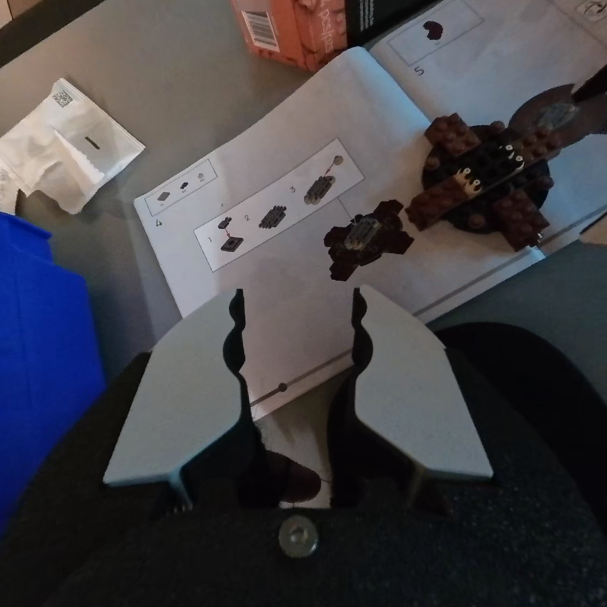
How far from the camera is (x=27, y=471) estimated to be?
0.131 metres

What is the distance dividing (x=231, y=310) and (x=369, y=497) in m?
0.073

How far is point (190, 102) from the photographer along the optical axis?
0.808ft

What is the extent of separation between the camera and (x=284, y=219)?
210 mm

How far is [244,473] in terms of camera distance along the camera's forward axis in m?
0.176

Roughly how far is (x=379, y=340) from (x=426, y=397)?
0.023 m

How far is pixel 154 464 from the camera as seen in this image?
63 mm

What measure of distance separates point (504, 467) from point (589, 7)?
0.282m

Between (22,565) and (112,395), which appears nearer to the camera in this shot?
(22,565)

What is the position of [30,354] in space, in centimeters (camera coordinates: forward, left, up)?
(15.5, 13.3, -2.5)

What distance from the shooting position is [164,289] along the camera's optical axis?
21.5 cm

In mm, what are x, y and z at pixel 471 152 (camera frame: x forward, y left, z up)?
(181, -92, 82)

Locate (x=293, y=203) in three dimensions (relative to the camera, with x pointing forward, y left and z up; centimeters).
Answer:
(21.1, 0.7, 6.4)

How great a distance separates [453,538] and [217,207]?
216 mm

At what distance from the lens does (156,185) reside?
0.236 m

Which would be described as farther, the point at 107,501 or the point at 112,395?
the point at 112,395

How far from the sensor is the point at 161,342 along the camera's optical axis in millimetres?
96

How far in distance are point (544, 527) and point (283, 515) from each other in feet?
0.142

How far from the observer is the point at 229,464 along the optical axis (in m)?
0.071

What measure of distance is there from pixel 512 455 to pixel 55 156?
0.316 m
